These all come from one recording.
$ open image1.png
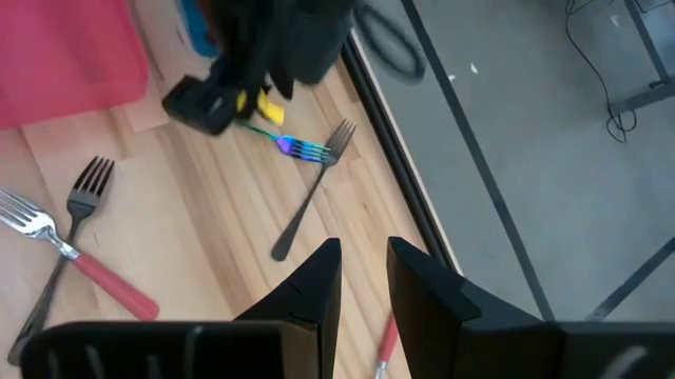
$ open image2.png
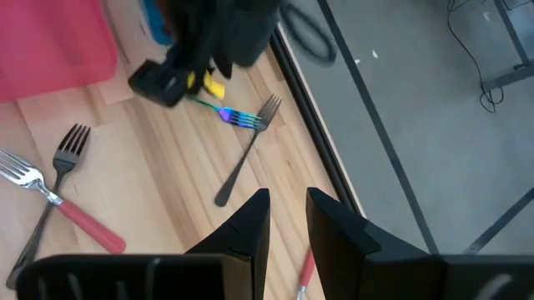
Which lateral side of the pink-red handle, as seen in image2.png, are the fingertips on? right
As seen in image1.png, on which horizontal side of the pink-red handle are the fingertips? right
